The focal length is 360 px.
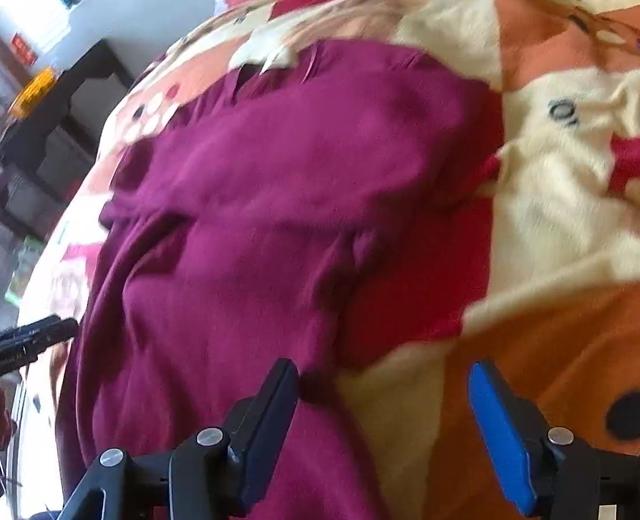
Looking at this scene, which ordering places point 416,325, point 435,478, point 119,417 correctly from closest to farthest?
point 435,478, point 416,325, point 119,417

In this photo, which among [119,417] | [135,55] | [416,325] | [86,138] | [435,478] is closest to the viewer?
[435,478]

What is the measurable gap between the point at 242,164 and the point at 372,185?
127 millimetres

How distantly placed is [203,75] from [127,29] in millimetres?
1588

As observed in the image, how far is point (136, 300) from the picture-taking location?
9.12 inches

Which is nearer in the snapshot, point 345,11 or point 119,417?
point 119,417

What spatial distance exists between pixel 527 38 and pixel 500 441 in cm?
32.0

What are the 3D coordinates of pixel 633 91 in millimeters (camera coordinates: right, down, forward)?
(216, -128, 159)

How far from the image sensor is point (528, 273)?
0.163 meters

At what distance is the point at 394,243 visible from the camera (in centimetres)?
18.9

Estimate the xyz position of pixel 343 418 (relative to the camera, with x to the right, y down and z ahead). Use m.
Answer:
(0.009, 0.068, 0.143)

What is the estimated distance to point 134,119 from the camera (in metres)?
0.524

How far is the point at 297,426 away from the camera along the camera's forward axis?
14.8cm

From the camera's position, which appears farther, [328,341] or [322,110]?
[322,110]

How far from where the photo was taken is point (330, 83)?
0.266m

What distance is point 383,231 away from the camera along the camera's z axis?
182 millimetres

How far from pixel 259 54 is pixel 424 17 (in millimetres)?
193

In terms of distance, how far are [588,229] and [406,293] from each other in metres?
0.109

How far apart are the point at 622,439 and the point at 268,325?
191 mm

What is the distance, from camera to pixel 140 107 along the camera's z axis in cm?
52.4

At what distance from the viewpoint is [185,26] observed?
1.362m

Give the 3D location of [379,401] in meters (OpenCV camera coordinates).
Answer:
(0.026, 0.064, 0.150)

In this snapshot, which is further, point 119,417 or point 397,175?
point 119,417
